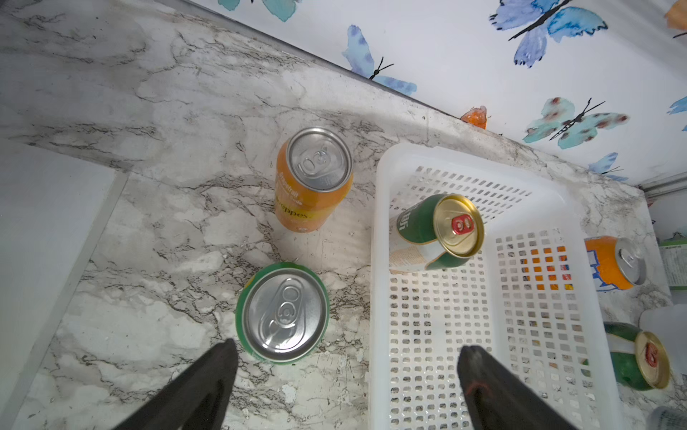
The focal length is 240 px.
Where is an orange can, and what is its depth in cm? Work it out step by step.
Location: (313, 182)
Endpoints: (276, 178), (352, 181)
Size in pixels = √((352 − 276)² + (181 − 178)²) = 76 px
Physical size ≈ 6.1 cm
Distance = focal length × physical size / size in pixels = 240 × 6.1 / 76 = 19.3 cm
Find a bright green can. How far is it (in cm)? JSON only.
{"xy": [282, 308], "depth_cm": 15.8}
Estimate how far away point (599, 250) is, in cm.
29.1
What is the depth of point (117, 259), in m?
0.227
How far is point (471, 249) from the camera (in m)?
0.209
